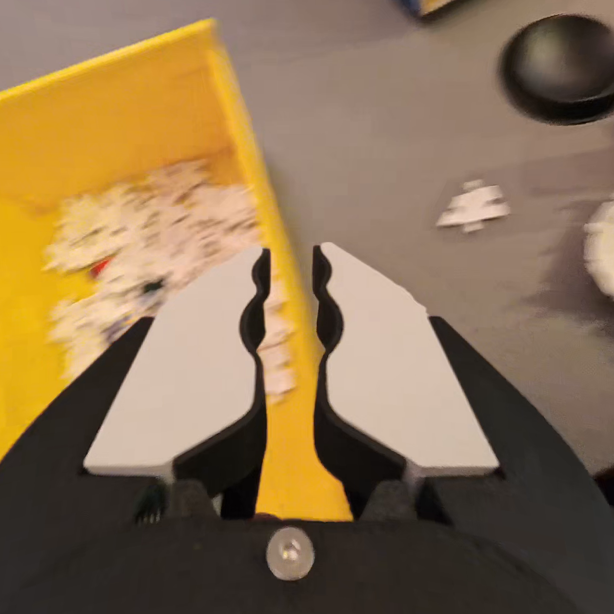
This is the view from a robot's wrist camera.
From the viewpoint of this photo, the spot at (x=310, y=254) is 11.3 inches away.
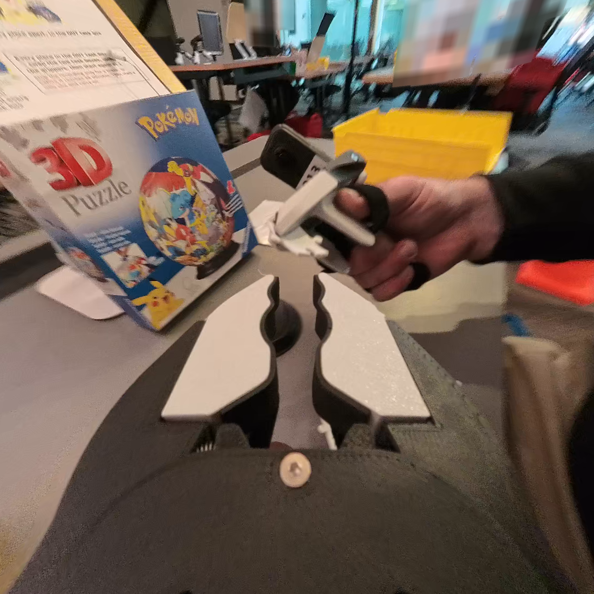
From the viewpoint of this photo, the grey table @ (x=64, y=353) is 10.6 inches away.
